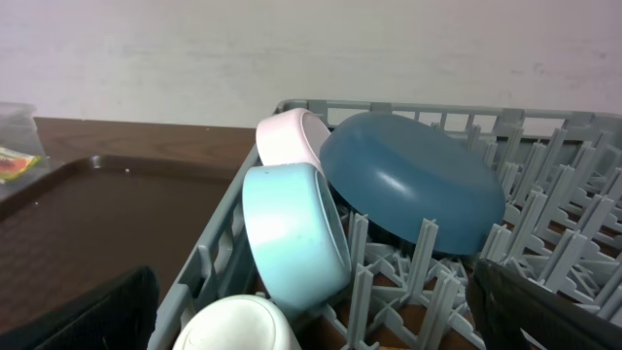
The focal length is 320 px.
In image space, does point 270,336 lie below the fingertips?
Yep.
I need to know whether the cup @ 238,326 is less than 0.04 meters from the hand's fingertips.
Nope.
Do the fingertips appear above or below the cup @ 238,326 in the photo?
Above.
